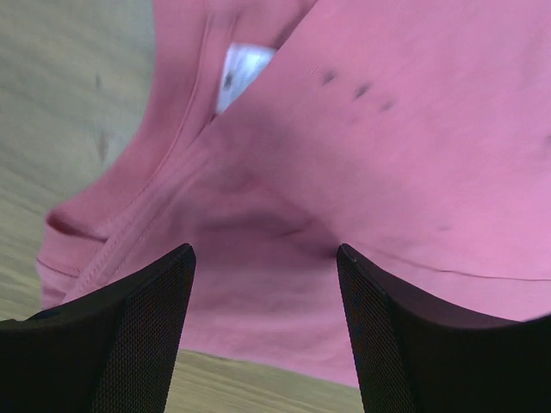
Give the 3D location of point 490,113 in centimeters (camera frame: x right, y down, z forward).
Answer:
(9.1, -4.2, 14.4)

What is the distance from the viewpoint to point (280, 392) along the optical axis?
201mm

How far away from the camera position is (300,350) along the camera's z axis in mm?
188

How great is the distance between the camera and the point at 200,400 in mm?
198

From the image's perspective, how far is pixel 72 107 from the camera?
0.13 m

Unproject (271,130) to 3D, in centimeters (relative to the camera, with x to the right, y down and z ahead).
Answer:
(-0.3, -3.3, 13.9)

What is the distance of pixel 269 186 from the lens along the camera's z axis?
148 millimetres

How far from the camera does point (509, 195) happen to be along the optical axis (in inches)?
6.29

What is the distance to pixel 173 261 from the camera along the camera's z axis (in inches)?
4.72

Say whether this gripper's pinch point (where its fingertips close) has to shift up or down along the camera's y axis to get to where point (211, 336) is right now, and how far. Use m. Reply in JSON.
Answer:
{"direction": "down", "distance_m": 0.051}

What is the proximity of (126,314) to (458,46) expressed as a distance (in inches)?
5.94

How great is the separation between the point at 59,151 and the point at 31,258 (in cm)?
5.7

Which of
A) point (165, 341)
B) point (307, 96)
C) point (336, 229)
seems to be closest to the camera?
point (165, 341)

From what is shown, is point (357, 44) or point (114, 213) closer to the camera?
point (357, 44)

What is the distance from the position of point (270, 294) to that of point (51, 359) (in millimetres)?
120

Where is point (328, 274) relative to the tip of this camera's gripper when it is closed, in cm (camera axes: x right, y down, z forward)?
(3.1, 1.5, 1.8)

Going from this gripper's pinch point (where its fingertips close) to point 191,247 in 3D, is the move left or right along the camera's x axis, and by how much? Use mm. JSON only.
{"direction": "left", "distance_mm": 31}

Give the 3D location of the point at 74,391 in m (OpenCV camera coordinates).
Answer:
(-0.040, 0.035, 0.065)

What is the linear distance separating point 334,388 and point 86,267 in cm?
15.6

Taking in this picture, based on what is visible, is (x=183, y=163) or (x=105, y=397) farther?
(x=183, y=163)

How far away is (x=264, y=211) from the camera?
0.15 meters

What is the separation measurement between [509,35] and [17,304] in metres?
0.25

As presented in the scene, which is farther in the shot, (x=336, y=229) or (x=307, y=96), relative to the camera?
(x=336, y=229)

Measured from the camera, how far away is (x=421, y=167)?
5.96 inches

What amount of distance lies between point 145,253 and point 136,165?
42mm

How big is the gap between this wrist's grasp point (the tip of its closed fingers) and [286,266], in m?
0.02

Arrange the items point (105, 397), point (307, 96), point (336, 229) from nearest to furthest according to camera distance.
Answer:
point (105, 397) < point (307, 96) < point (336, 229)
